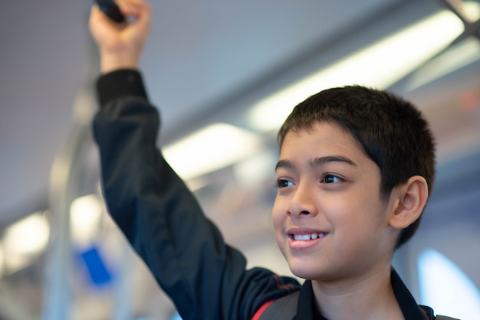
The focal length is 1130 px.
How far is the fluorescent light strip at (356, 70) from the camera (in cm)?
142.7
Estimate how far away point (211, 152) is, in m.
2.102
